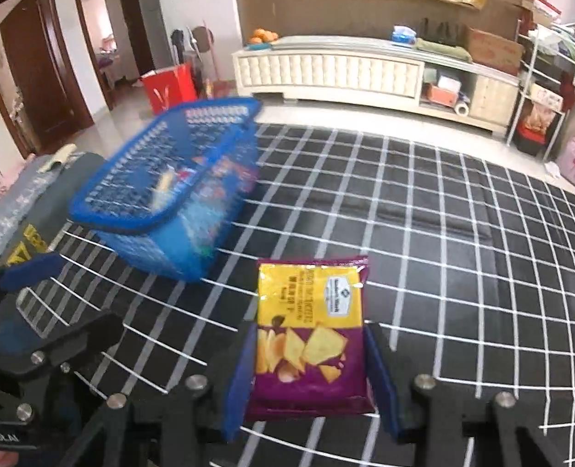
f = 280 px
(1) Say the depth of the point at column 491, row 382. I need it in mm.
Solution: around 189 mm
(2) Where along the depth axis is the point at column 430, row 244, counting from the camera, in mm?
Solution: around 309 mm
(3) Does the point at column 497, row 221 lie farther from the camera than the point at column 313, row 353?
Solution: yes
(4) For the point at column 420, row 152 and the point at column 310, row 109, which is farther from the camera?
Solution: the point at column 310, row 109
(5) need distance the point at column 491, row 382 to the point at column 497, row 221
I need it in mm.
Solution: around 234 mm
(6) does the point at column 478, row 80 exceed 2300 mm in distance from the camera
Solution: no
